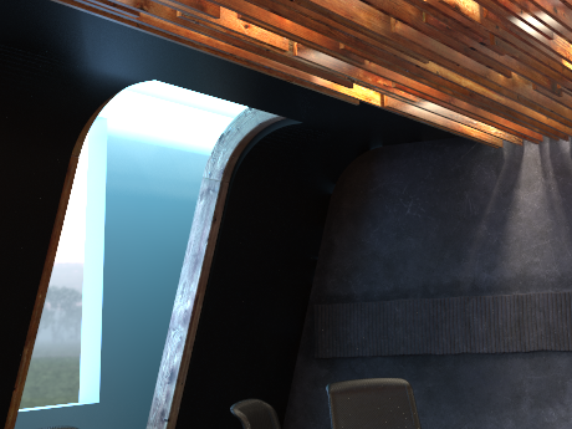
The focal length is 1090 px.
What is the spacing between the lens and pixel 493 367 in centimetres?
893

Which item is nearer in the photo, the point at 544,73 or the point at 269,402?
the point at 544,73

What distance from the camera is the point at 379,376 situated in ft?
31.0

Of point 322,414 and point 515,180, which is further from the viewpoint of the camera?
point 322,414

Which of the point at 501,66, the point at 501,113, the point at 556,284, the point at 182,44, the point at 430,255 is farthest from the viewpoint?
the point at 430,255

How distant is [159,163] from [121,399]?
1.98 meters

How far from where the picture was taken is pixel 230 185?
8.53m

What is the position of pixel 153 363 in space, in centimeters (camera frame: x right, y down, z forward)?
(-108, 121, 955)

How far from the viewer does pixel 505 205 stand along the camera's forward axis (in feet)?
29.4

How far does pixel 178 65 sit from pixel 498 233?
12.0 ft

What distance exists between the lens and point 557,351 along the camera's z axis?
8.65 meters

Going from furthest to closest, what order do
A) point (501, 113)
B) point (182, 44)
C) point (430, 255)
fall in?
point (430, 255) > point (501, 113) > point (182, 44)

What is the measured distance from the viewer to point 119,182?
9.29 meters

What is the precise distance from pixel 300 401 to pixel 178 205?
2.00 m

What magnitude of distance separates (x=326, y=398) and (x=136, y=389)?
62.9 inches

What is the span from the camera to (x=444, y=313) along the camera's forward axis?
361 inches

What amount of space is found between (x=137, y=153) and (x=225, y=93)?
2506mm

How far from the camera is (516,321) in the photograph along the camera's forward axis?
882 centimetres

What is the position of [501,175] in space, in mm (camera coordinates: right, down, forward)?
(1784, -307, 8992)

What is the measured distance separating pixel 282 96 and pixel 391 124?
146 cm

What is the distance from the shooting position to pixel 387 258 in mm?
9500

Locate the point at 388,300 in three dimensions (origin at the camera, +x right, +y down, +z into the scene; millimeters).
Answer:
(877, 720, 9463)

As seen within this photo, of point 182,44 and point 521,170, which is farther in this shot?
point 521,170
